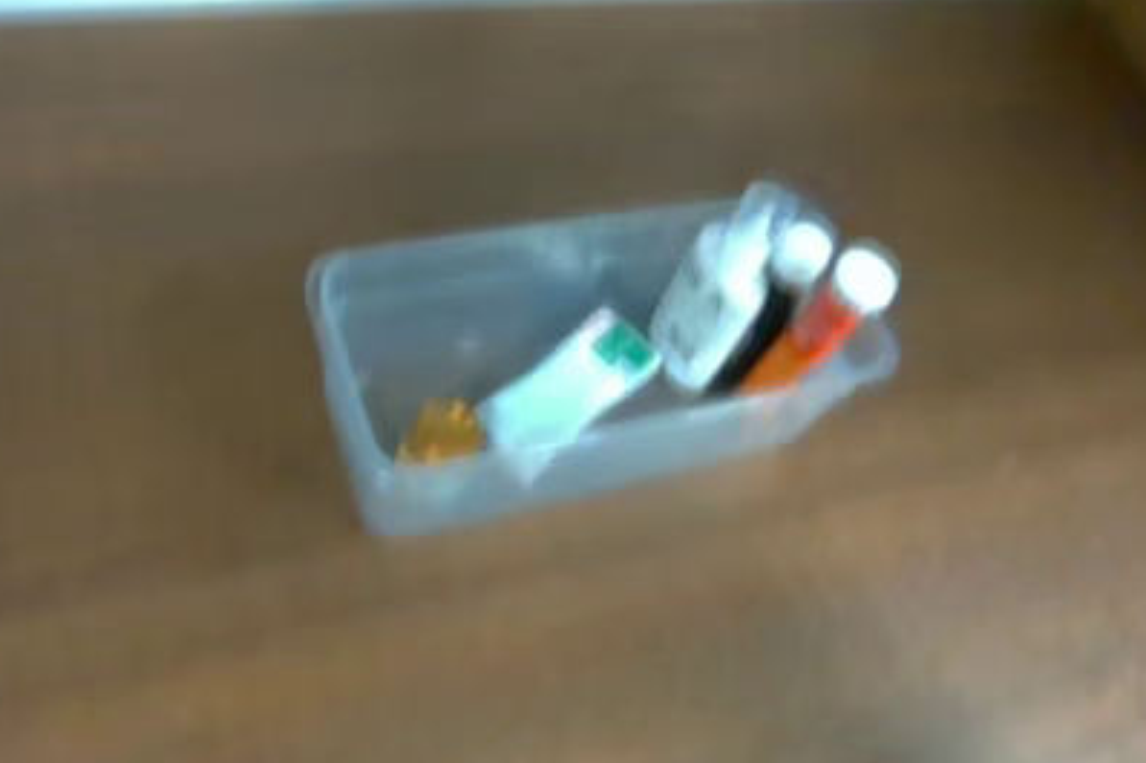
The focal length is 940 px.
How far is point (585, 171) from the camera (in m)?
0.68
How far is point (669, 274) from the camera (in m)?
0.60
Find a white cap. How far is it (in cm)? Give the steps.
Pixel: (804, 243)
Endpoints: (785, 284), (816, 222)
Apparent span = √((816 - 785)² + (284 - 222)²) = 69 px
Physical span ≈ 4.1 cm
Depth = focal length · physical span / apparent span = 940 · 4.1 / 69 = 55.9 cm
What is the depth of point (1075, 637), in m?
0.61
